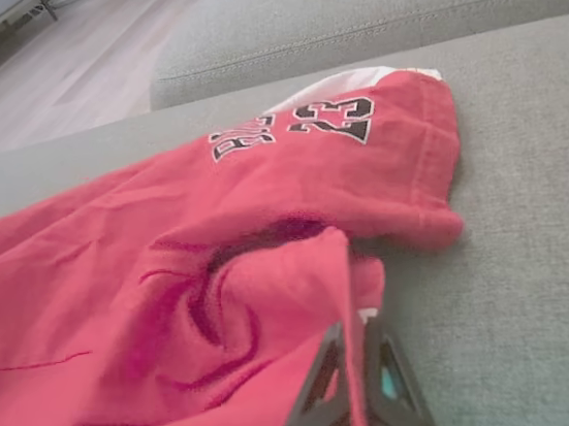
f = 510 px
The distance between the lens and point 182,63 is 62 centimeters.
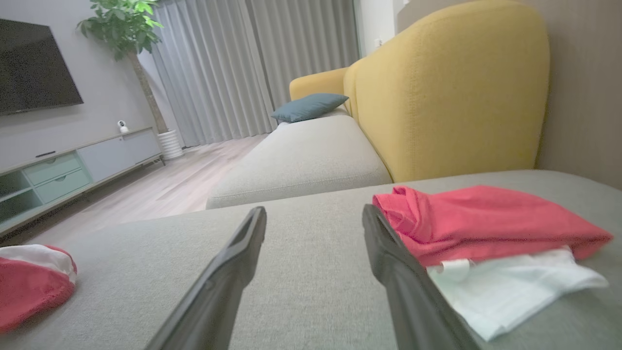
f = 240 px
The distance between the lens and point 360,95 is 128 centimeters.
